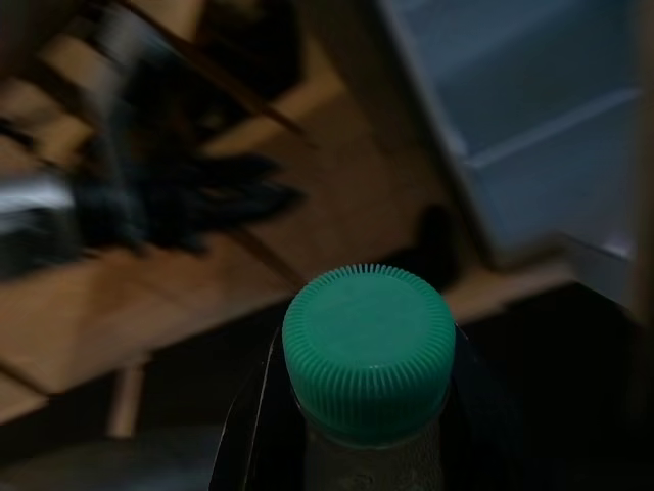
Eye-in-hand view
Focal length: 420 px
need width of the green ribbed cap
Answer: 2.7 cm
